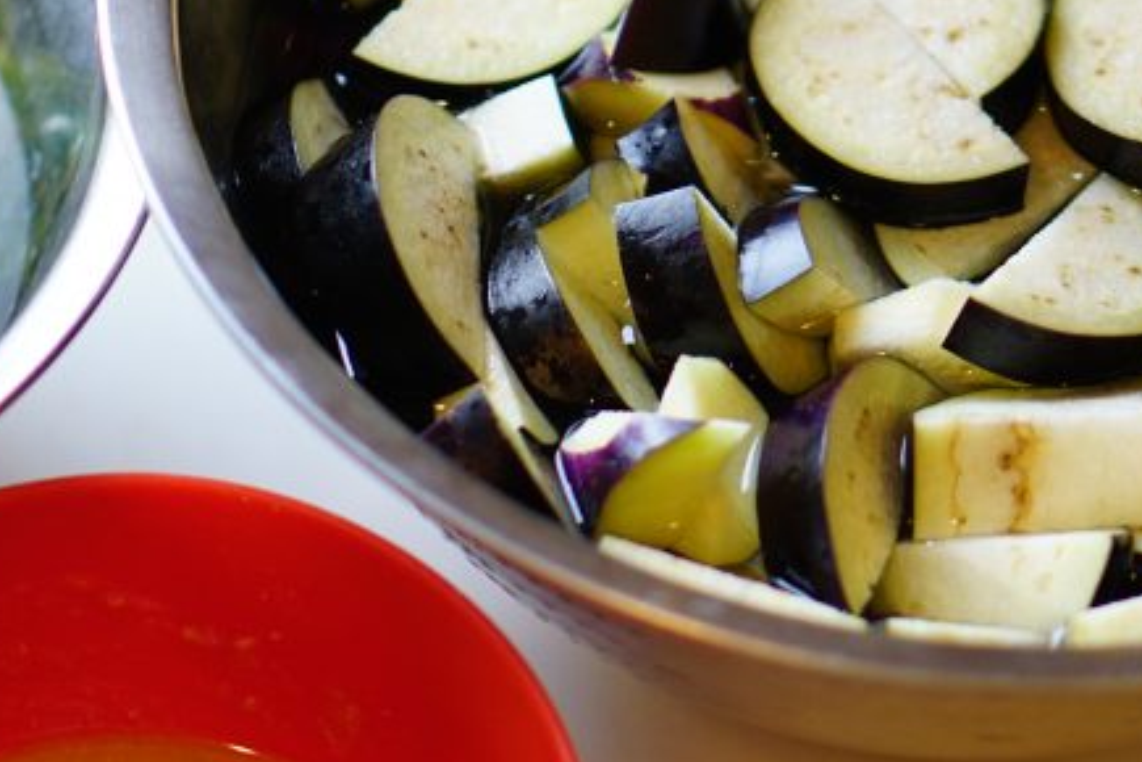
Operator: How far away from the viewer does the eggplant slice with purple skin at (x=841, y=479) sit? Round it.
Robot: 22 inches
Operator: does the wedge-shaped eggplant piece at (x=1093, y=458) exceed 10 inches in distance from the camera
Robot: Yes
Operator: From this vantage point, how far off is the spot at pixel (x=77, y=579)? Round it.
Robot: 23 inches
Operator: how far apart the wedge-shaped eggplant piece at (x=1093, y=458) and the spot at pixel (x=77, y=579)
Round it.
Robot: 6 inches
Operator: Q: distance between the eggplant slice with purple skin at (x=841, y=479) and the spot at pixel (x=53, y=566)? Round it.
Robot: 4 inches
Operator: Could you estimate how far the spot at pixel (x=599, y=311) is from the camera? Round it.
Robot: 24 inches
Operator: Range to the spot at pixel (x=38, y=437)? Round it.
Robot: 25 inches
